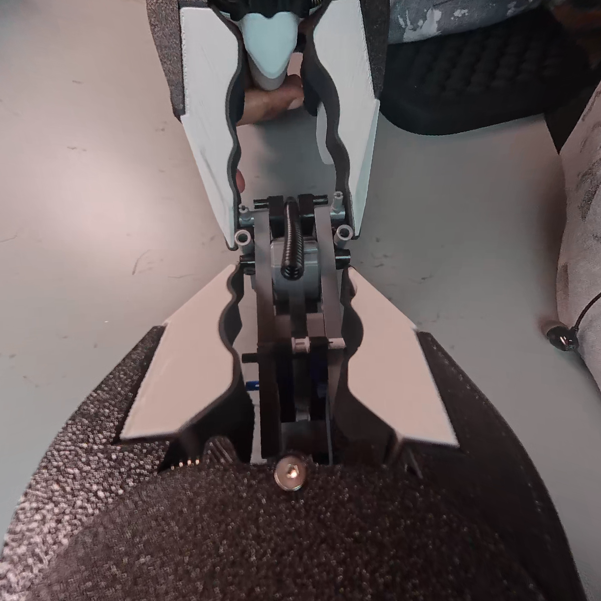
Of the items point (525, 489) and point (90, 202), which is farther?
point (90, 202)

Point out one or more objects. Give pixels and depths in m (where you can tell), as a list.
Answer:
- grey table (71,181): 0.203 m
- beaded cord (563,339)

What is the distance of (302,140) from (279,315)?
0.16 m

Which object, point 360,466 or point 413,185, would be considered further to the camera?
point 413,185

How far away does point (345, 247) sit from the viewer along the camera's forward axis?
0.20 metres

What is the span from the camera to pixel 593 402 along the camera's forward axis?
17.0 centimetres

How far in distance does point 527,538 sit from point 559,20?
0.40 meters

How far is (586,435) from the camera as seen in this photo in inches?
6.49

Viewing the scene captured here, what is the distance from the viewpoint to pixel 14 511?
0.14 m

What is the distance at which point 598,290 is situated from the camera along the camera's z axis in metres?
0.16

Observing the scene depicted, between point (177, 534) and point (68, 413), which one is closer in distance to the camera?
point (177, 534)

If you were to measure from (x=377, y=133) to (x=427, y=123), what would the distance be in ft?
0.12

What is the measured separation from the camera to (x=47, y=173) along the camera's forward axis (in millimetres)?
204

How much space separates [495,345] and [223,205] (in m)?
0.18

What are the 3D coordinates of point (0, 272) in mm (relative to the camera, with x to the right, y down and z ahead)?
(-205, -20, 180)

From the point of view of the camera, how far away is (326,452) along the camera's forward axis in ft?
0.40

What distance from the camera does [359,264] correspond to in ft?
0.63

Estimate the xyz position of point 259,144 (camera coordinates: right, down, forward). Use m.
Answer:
(-0.033, -0.127, 0.219)
